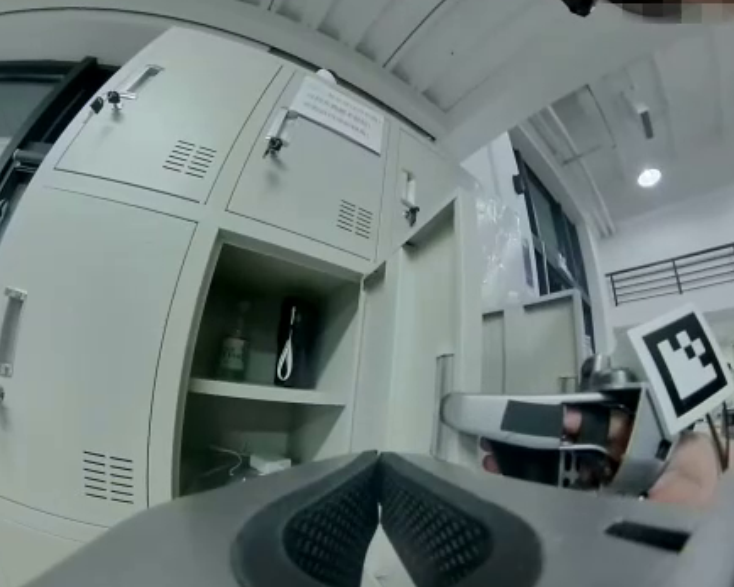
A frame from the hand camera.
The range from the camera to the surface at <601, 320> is 370.8cm.
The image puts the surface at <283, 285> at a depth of 53.4cm.
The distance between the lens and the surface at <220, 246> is 35.0cm.
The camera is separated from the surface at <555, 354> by 38.9cm.
